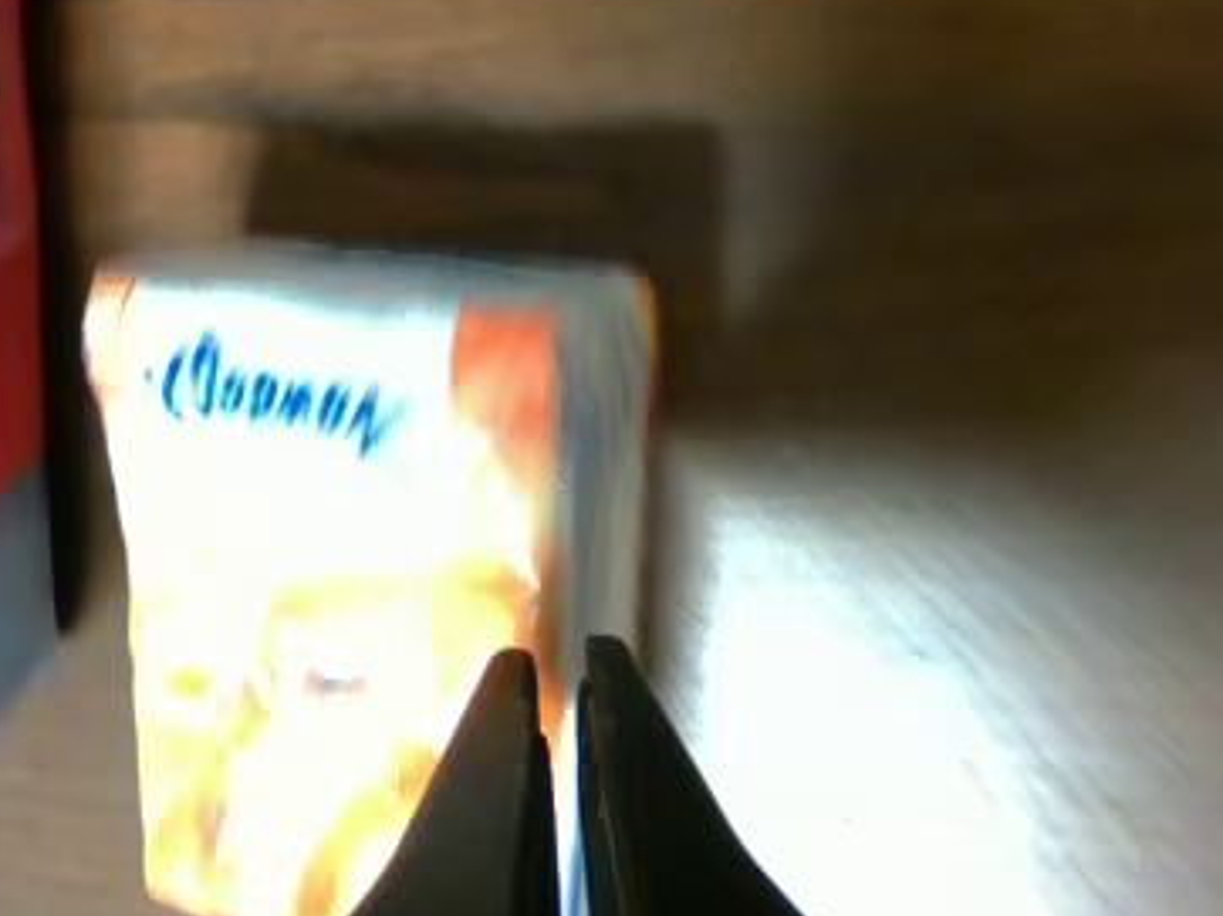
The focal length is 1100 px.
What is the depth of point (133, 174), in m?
0.138
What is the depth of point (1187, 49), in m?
0.096
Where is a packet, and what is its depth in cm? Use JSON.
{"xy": [373, 407], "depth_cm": 9.8}
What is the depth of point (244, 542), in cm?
10.7
